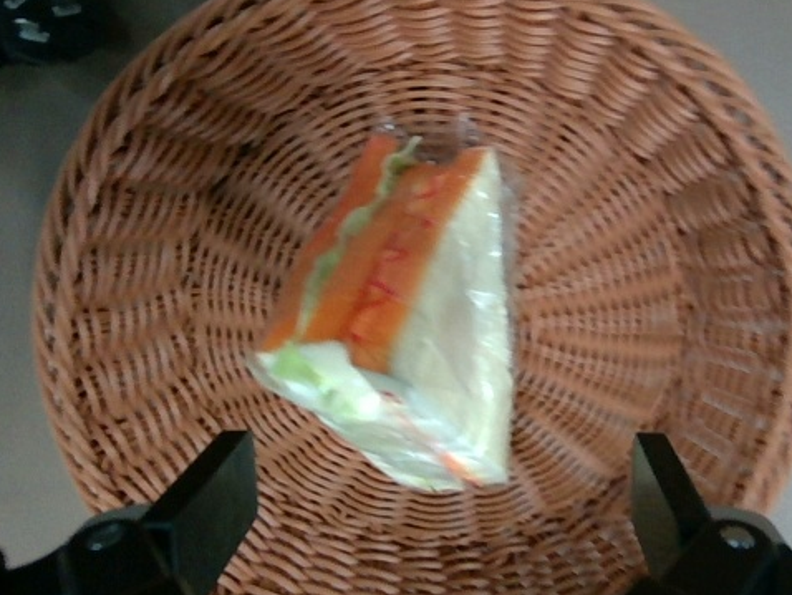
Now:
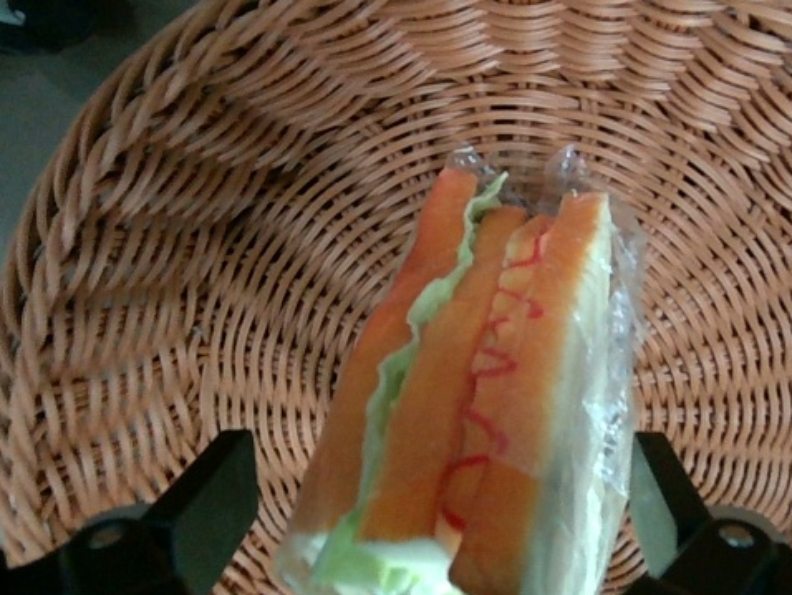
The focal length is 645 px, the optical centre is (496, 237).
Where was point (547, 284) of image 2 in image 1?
[436, 206]
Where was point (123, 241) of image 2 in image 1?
[131, 201]
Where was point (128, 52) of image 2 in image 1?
[127, 59]
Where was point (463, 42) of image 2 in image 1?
[380, 39]
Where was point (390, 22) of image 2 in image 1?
[323, 27]
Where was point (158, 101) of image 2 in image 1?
[154, 93]
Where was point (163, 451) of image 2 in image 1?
[168, 371]
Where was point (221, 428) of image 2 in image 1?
[213, 354]
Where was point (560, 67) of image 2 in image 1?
[458, 55]
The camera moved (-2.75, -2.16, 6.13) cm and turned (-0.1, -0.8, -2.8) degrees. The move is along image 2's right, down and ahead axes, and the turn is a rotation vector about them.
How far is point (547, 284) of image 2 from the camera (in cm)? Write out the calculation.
Same point in image 1: (436, 206)
Lens distortion: small
With the camera's turn undone = (436, 206) rotated by (0.1, 0.8, 2.8) degrees = (447, 202)
Shift in x = 447 - 547 = -100 px
Pixels from centre = 447 - 496 = -49 px
Depth = (focal length * move right - pixels from centre * move ahead) / shift = (645 * (-2.75) - (-49) * 6.13) / (-100) = (-1773.75 - (-300.37)) / (-100) = -1473.38 / (-100) = 14.7 cm
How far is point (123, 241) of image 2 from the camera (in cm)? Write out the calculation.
Same point in image 1: (131, 201)
Lens distortion: small
With the camera's turn undone = (131, 201) rotated by (0.1, 0.8, 2.8) degrees = (145, 183)
Shift in y = 183 - 241 = -58 px
Pixels from centre = 183 - 237 = -54 px
Depth = (focal length * move down - pixels from centre * move ahead) / shift = (645 * (-2.16) - (-54) * 6.13) / (-58) = (-1393.2 - (-331.02)) / (-58) = -1062.18 / (-58) = 18.3 cm
